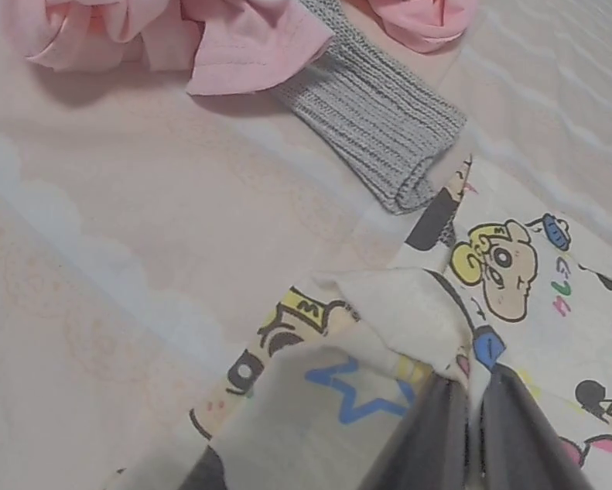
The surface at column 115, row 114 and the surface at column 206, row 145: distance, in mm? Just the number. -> 38
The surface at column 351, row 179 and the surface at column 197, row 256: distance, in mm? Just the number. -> 68
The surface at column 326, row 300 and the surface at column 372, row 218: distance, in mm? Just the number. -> 46
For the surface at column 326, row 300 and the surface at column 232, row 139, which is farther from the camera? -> surface at column 232, row 139
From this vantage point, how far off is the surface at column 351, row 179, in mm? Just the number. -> 168
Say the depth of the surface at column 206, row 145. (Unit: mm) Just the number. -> 161
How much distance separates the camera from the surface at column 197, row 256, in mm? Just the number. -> 142
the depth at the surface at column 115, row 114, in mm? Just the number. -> 157
